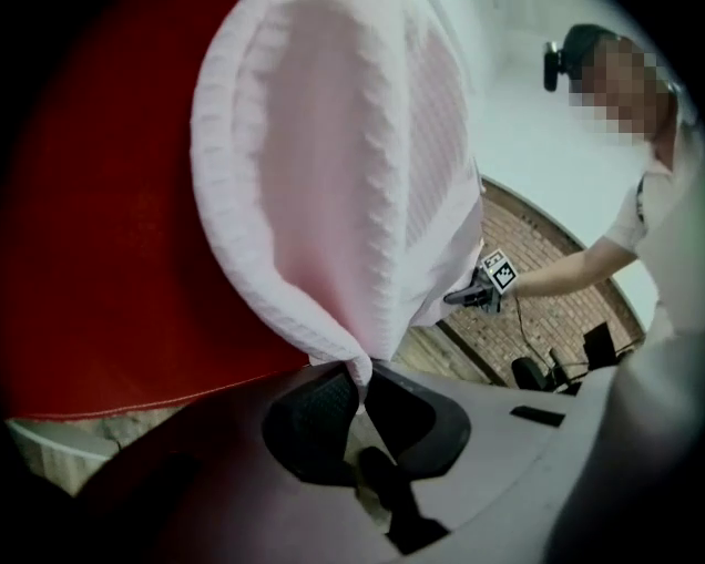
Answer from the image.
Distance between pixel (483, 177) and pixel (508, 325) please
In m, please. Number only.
1.350

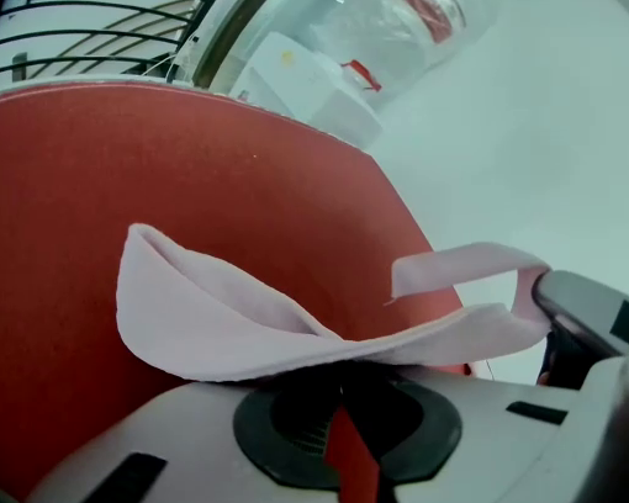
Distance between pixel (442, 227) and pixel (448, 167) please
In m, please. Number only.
0.172

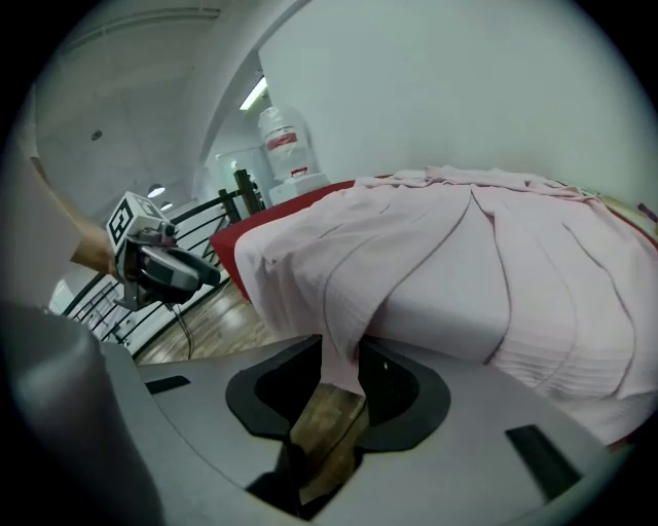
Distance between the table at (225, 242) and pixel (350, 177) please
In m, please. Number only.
0.791

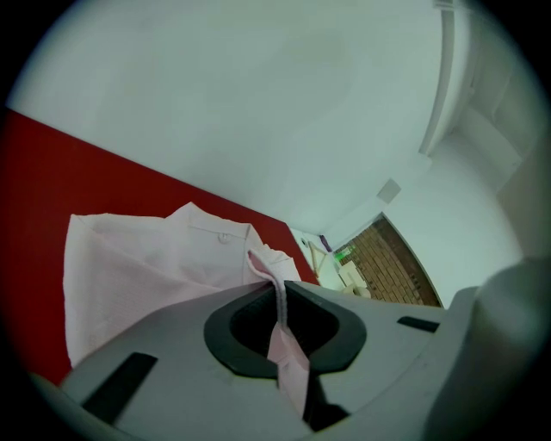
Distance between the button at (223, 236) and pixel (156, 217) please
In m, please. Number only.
0.140

